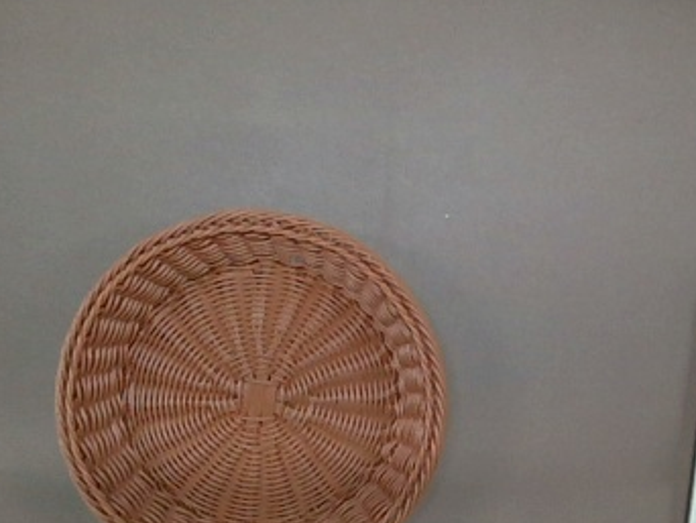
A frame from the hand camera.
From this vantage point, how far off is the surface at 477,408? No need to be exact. 657 millimetres
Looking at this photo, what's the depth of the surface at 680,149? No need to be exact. 662 millimetres
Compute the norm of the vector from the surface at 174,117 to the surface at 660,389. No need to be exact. 465 millimetres
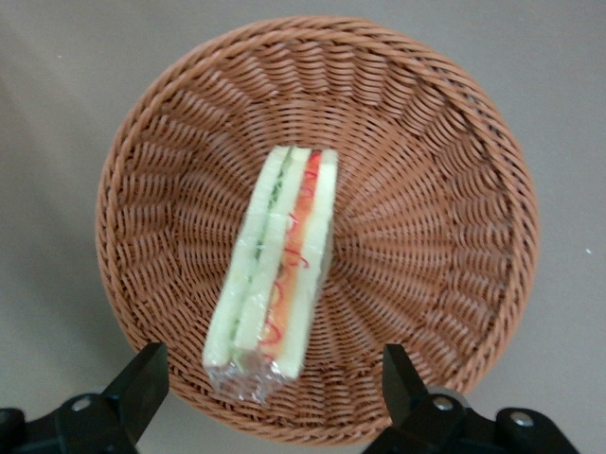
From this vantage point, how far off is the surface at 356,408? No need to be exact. 277 millimetres
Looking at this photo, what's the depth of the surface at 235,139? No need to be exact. 273 millimetres
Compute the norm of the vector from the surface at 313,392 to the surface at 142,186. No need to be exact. 204 millimetres
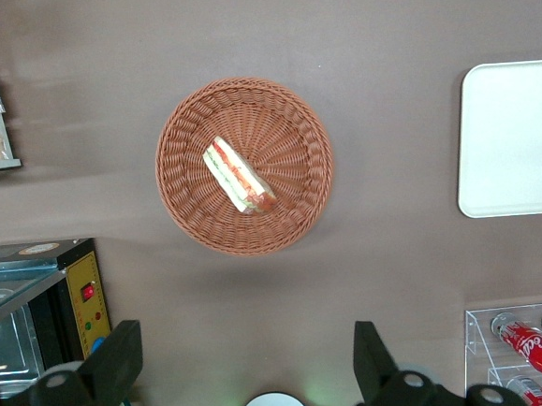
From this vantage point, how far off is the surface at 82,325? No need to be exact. 606 millimetres
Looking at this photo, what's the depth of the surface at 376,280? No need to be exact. 687 millimetres
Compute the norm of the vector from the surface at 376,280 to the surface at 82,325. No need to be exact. 527 millimetres
